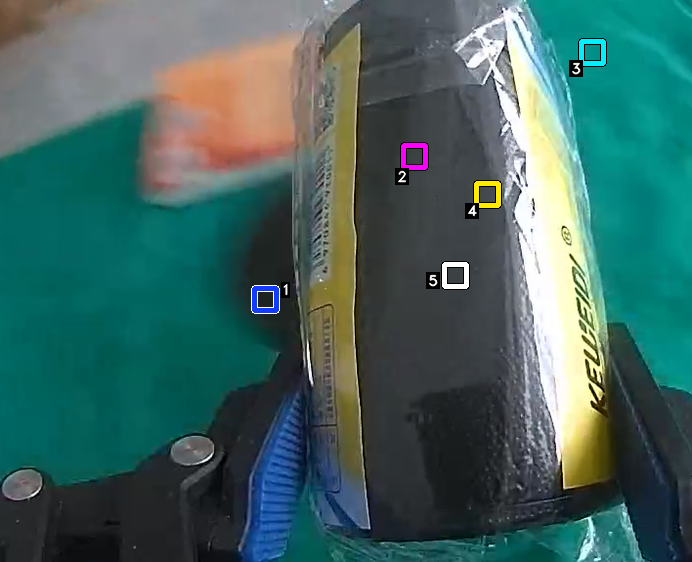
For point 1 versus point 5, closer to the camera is point 5.
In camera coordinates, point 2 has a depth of ten centimetres.
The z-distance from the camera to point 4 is ten centimetres.
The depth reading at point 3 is thirty-nine centimetres.
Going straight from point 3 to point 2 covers thirty-six centimetres.
